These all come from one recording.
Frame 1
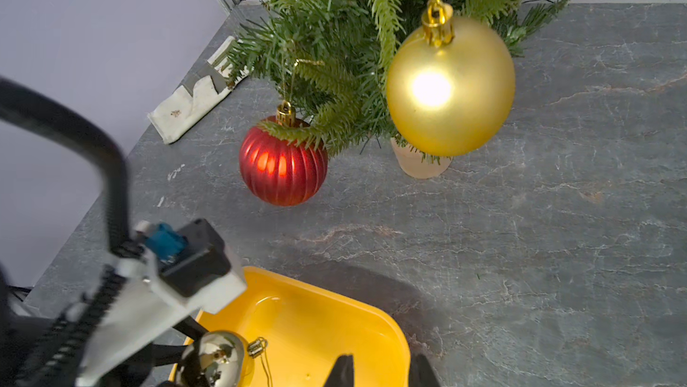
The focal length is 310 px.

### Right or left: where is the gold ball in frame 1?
right

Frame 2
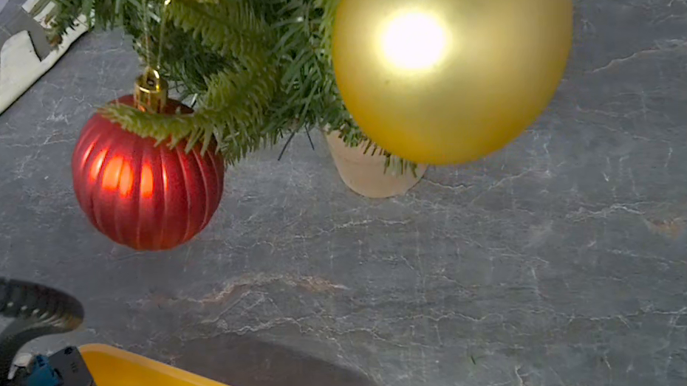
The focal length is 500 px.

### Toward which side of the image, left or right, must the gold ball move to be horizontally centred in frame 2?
left

